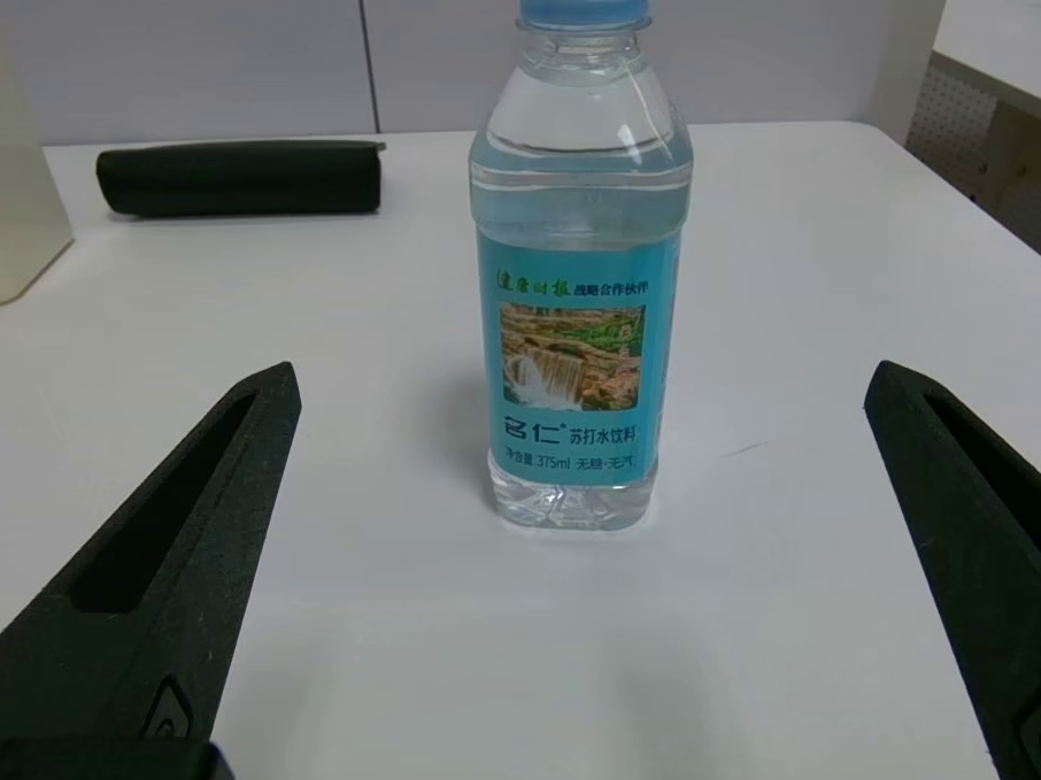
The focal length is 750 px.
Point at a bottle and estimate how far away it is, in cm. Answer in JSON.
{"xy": [584, 151], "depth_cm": 18.3}
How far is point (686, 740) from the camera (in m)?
0.20
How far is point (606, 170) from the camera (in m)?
0.18
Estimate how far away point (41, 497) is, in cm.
28.3
